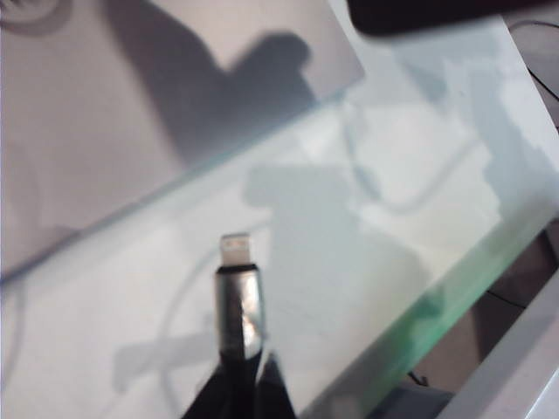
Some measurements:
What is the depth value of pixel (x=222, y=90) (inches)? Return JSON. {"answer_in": 8.7}
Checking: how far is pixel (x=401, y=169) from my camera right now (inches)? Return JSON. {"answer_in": 11.6}
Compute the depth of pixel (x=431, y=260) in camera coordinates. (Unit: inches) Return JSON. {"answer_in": 11.7}
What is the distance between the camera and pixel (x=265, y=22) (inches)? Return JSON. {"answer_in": 9.4}
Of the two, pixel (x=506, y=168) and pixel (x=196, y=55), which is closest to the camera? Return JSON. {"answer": "pixel (x=196, y=55)"}
